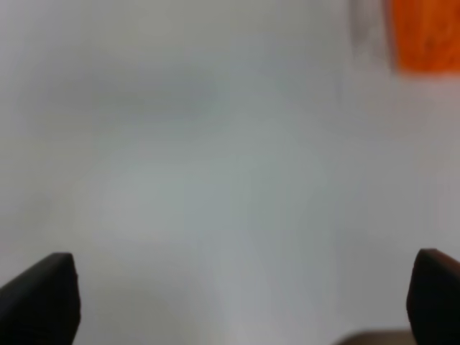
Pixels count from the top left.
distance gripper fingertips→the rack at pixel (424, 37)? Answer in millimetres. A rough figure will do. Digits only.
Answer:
355
